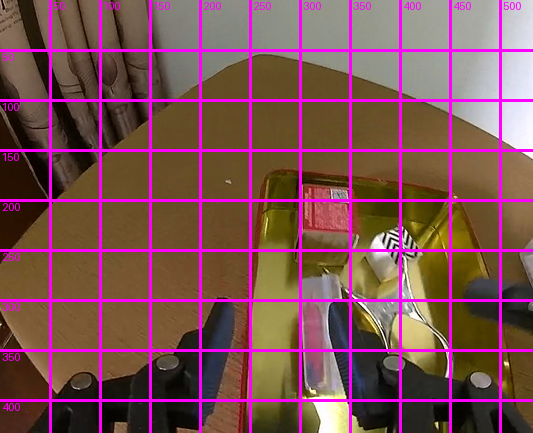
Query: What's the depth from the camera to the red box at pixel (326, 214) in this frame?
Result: 8.4in
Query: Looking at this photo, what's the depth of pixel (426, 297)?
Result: 8.6in
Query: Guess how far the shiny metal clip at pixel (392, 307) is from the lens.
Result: 8.4in
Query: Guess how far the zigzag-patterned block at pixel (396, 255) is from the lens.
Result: 8.3in
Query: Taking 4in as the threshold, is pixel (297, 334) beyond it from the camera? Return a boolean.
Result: true
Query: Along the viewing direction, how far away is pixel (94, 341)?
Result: 7.8in
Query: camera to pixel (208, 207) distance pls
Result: 11.2in
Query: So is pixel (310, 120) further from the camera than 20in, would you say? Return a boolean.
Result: false
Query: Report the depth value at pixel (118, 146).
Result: 13.6in
